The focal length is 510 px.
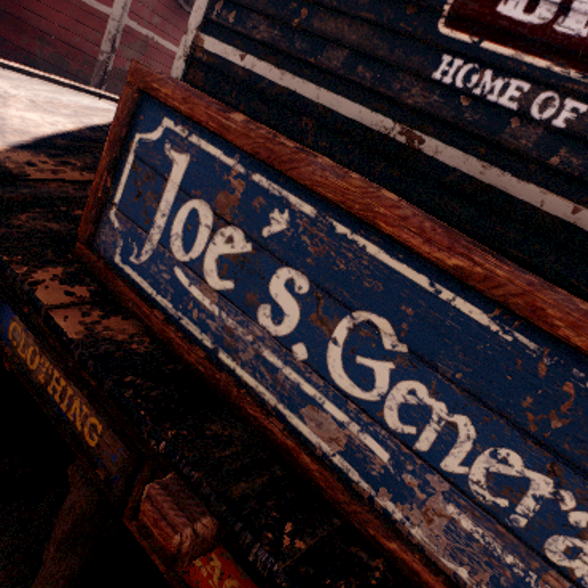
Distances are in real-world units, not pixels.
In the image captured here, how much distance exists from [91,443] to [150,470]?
45 cm

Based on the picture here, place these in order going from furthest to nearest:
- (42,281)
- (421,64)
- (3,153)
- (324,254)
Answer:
1. (421,64)
2. (3,153)
3. (42,281)
4. (324,254)

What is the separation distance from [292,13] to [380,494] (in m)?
4.13

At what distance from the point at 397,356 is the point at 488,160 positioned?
233cm

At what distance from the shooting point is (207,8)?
198 inches

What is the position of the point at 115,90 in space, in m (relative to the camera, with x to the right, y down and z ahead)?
(-3.31, -3.83, 10.53)

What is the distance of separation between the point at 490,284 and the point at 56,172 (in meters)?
2.85

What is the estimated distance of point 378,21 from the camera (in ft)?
12.7

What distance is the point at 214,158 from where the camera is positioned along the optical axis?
1.94 metres

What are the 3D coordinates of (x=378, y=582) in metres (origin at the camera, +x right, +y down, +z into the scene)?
(0.23, 0.79, 1.32)

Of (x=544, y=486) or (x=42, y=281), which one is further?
(x=42, y=281)

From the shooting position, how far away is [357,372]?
1509 millimetres

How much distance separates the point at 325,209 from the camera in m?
1.61

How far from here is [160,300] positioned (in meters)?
2.11

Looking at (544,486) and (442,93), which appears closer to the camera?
(544,486)

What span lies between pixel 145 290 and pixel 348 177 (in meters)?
1.04

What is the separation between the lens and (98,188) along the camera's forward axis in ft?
7.74

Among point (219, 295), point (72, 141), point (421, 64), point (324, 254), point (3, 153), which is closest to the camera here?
point (324, 254)

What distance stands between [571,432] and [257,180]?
4.11ft

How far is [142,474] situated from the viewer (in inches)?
84.5

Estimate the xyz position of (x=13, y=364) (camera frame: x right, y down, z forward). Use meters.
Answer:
(-1.44, 0.38, 2.84)

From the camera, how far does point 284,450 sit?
164 cm

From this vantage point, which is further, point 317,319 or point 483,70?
point 483,70
